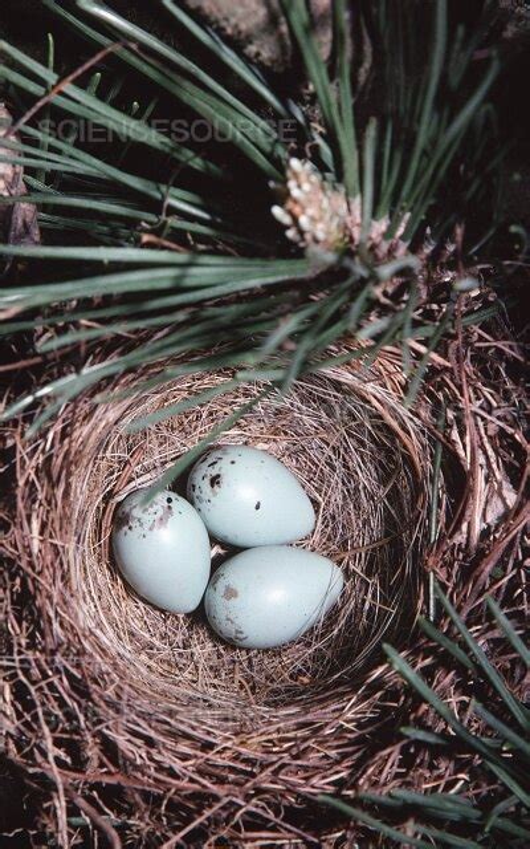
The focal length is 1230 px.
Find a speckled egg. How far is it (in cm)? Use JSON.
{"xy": [270, 596], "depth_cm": 17.5}
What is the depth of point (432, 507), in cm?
16.4
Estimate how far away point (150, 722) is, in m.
0.157
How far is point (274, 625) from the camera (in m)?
0.176
